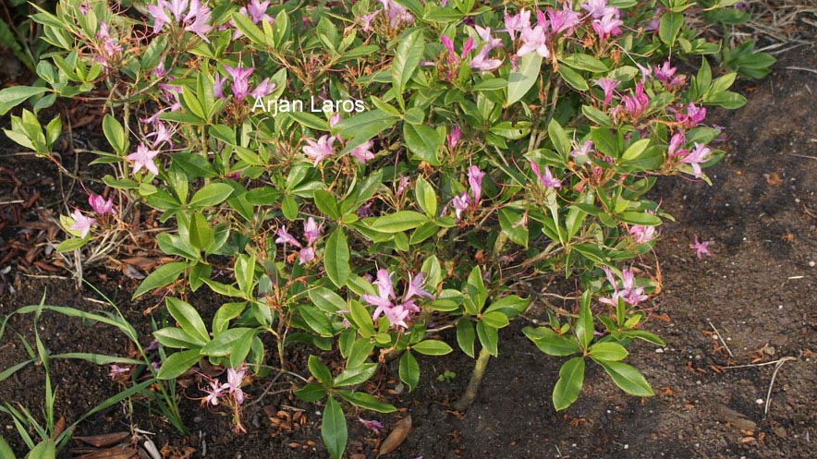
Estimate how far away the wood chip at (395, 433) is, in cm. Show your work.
Opposite edges: (411, 416), (382, 456)
True size ≈ 11.9 cm
Size in the image = √((411 − 382)² + (456 − 416)²) = 49 px
Focal length ≈ 930 px
Distance from the camera = focal length × true size ÷ size in the image = 930 × 11.9 ÷ 49 = 225.9 cm
